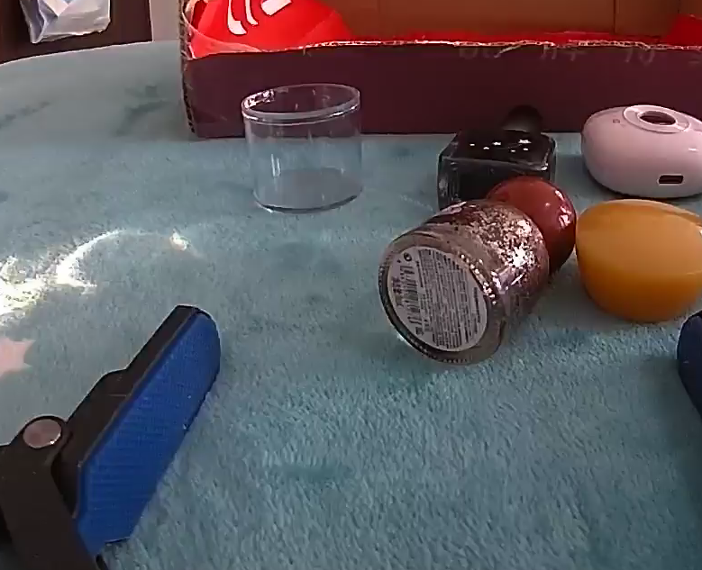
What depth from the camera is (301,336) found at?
125 millimetres

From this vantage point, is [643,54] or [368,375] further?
[643,54]

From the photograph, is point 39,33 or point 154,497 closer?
point 154,497

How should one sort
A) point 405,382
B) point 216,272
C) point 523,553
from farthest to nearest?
point 216,272, point 405,382, point 523,553

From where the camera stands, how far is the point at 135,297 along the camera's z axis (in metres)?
0.140

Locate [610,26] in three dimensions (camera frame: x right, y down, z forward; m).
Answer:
(0.225, -0.221, 0.408)

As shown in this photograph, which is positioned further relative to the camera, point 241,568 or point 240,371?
point 240,371

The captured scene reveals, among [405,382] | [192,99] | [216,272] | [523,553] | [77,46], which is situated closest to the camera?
[523,553]

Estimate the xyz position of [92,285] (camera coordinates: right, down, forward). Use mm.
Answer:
(-72, 3, 145)

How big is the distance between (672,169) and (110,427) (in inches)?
6.67

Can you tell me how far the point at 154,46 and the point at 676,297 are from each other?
0.538 m

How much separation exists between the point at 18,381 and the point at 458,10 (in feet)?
1.421

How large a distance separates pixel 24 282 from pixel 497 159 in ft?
0.480

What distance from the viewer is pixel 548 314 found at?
0.123m

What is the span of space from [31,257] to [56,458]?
0.107 meters

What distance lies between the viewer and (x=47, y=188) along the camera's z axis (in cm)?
20.5

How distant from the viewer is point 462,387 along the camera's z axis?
0.107 m

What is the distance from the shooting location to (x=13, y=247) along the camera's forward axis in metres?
0.164

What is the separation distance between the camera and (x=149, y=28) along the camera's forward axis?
4.331ft

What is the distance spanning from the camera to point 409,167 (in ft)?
0.662

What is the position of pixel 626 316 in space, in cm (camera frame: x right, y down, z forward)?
(6.2, 0.9, 11.7)

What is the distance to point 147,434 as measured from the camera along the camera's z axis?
0.089 meters

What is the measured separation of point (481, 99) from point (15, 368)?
19.3 centimetres
